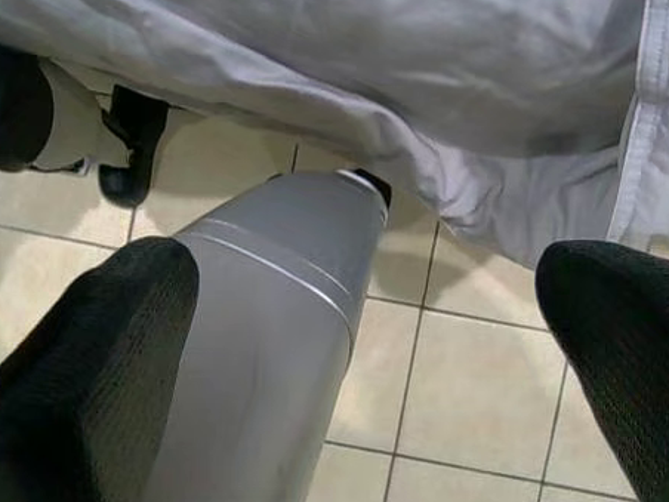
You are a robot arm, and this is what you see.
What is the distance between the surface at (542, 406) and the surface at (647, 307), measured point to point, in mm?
711 mm

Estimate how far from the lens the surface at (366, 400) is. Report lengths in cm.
73.7 cm

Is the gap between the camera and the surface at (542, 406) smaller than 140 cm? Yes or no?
yes

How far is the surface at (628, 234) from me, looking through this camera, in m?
0.293 m

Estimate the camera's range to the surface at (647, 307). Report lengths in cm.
7.4 cm

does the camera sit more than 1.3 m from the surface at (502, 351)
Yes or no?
no

